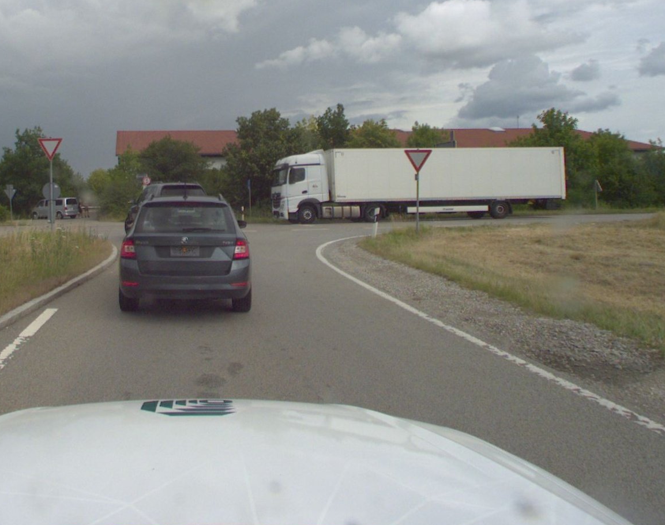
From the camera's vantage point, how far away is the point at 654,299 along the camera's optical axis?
9.57 meters

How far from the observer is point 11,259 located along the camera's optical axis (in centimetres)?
943

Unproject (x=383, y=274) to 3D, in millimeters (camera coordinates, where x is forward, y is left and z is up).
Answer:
(11140, -817, -190)

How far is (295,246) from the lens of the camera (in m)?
15.8

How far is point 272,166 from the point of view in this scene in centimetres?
3992

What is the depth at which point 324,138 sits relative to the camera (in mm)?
50130

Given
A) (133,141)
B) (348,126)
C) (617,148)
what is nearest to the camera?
(348,126)

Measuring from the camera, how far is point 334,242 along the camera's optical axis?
16857mm

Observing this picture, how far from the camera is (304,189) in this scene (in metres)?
30.5

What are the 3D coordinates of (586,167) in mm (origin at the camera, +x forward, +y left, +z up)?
(50879, -19075, 7829)

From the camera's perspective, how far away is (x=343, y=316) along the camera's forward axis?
7321 millimetres

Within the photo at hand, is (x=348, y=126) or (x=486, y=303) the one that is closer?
(x=486, y=303)

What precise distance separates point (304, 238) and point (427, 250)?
15.5ft

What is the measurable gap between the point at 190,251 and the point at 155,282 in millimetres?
523

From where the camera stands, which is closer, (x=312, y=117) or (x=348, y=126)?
(x=348, y=126)

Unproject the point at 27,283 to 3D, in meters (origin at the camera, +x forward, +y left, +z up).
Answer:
(7.28, 4.31, -0.37)

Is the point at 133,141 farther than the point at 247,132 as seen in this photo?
Yes

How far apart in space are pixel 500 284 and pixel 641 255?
6399 millimetres

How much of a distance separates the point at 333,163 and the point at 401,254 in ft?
60.4

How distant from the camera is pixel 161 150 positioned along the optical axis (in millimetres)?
45629

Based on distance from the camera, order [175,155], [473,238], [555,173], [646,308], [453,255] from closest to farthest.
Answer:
1. [646,308]
2. [453,255]
3. [473,238]
4. [555,173]
5. [175,155]

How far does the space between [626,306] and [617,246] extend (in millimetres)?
8700

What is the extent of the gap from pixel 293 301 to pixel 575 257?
8.89m
